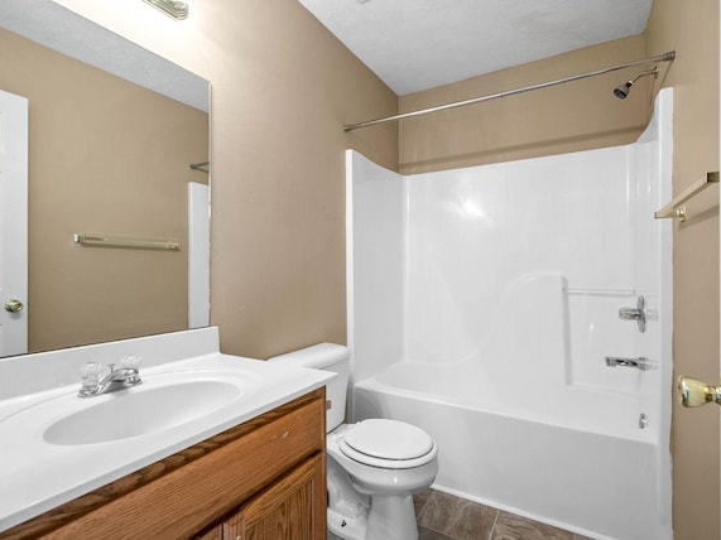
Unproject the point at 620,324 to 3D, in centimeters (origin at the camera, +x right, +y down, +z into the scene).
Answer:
(150, 32, 223)

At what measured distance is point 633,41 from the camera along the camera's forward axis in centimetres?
218

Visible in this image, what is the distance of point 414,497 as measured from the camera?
1.95 metres

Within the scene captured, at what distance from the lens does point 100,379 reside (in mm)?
1000

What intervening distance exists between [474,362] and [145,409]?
209 centimetres

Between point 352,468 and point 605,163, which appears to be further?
point 605,163

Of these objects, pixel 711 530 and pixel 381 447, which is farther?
pixel 381 447

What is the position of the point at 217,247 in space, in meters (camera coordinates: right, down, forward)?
(-0.53, -0.08, 1.42)

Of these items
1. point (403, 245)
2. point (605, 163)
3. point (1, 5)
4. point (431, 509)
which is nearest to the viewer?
point (1, 5)

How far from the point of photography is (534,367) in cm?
241

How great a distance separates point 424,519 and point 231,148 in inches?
73.1

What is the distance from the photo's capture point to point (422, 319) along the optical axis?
2.79 metres

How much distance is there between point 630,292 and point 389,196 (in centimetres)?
156

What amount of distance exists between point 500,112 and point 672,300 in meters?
1.57

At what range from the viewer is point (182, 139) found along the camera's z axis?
1.31m

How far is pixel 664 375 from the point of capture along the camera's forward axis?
5.17 ft

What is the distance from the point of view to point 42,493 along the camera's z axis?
513 millimetres

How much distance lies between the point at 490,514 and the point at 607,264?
1528mm

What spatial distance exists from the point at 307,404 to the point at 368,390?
1145 millimetres

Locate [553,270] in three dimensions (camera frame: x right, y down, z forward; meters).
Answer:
(1.21, 0.00, 2.40)

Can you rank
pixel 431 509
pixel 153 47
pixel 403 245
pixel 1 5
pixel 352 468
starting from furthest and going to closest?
pixel 403 245 → pixel 431 509 → pixel 352 468 → pixel 153 47 → pixel 1 5

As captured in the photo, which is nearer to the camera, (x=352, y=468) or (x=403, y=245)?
(x=352, y=468)

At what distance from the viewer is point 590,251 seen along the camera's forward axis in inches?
91.1
